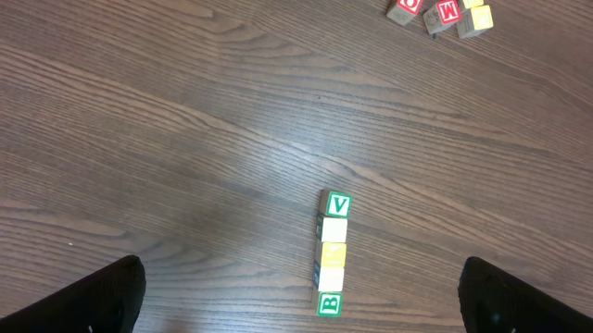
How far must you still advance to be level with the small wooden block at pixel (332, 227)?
225 millimeters
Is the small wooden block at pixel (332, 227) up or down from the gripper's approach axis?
down
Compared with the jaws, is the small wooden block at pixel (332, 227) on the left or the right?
right
